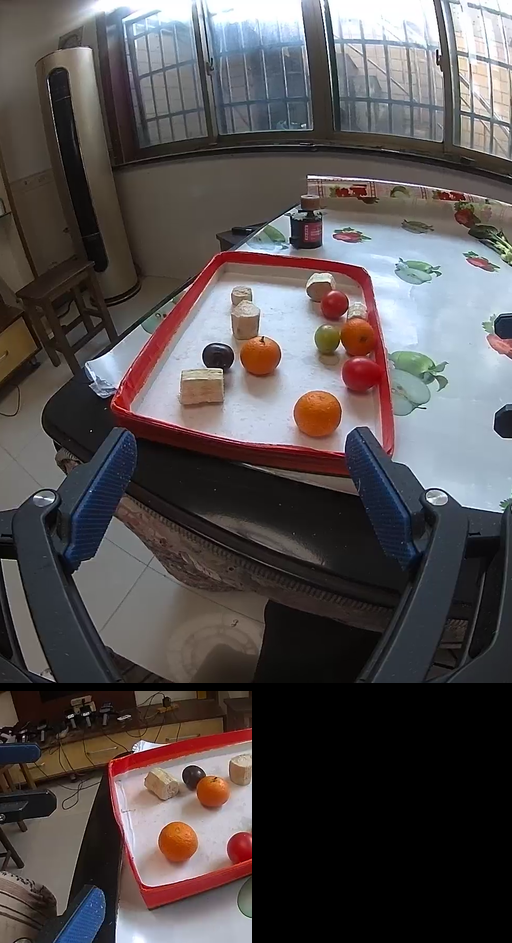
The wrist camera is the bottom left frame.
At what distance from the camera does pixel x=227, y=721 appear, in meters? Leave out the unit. 1.620
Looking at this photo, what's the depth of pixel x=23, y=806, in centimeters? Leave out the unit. 16.6
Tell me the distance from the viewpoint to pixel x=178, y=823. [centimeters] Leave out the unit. 24.0
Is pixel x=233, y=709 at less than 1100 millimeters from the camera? No.
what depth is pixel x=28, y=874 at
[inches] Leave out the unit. 56.1
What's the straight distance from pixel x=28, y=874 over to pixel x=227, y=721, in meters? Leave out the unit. 1.531
